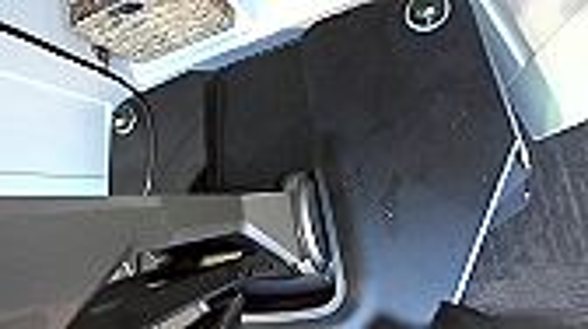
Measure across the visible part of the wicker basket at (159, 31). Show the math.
True span ≈ 32.2 cm
Opposite edges: (75, 31), (225, 31)
Span in the image = 225 − 75 = 150 px
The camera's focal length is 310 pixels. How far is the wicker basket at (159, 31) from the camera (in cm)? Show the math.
Distance = focal length × true span ÷ span in the image = 310 × 32.2 ÷ 150 = 66.5 cm
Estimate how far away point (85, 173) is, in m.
0.68
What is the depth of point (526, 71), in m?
0.44
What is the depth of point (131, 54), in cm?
76.3
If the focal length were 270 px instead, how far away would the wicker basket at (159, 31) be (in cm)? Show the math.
Distance = focal length × true span ÷ span in the image = 270 × 32.2 ÷ 150 = 58.0 cm
